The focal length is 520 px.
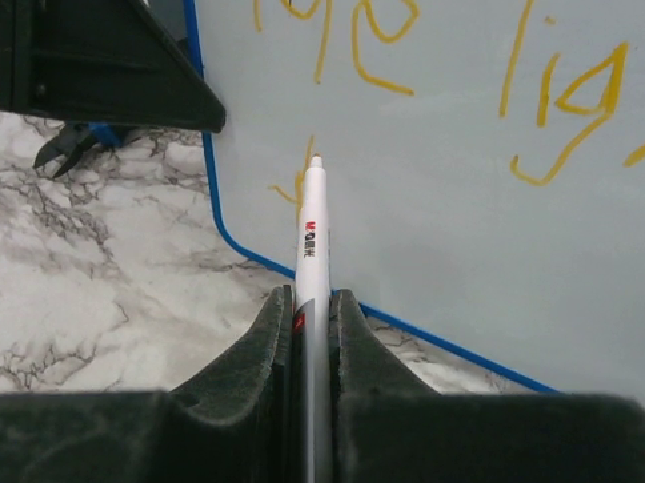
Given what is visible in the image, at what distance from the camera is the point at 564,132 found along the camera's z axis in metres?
0.16

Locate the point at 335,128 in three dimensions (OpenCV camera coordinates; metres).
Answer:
(0.005, -0.047, 0.217)

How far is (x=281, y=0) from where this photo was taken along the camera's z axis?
198mm

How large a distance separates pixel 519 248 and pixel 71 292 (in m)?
0.26

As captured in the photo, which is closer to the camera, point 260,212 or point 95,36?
point 95,36

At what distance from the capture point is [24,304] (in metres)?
0.33

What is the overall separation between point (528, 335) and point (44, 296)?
0.917 ft

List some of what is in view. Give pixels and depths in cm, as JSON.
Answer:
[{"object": "marker", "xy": [312, 245], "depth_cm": 15.3}, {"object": "whiteboard", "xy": [471, 258], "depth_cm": 21.2}]

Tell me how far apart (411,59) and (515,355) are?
0.439ft

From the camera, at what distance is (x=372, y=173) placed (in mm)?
219

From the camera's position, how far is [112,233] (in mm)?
340

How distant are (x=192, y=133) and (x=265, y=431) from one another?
1.067 feet

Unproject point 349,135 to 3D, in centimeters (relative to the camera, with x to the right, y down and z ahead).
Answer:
(1.1, -4.4, 21.4)

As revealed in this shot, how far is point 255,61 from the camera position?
220 millimetres

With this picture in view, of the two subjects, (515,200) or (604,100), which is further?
(515,200)

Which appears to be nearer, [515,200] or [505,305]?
[515,200]

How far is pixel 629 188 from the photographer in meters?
0.16

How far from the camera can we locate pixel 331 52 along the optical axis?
0.20 meters
